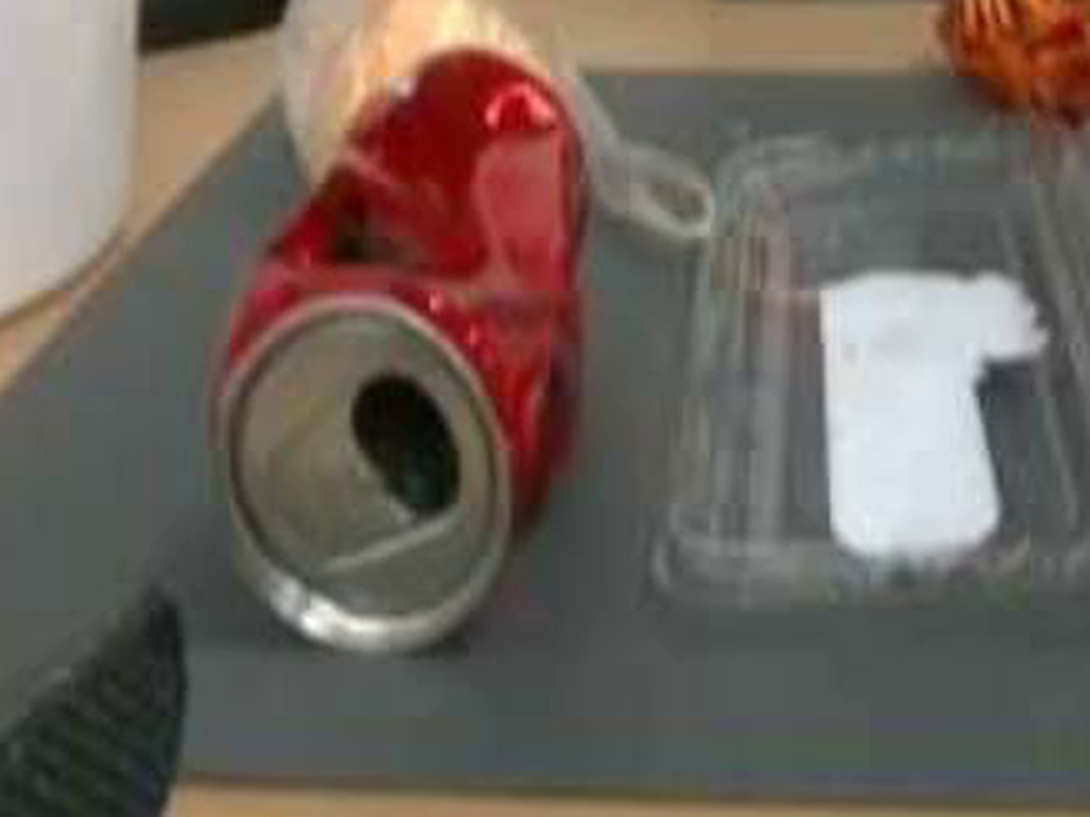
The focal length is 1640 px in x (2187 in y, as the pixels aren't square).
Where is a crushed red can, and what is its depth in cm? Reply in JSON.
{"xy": [395, 411], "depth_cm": 29.7}
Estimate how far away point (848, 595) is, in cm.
30.4
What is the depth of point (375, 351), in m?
0.28
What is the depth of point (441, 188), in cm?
36.1
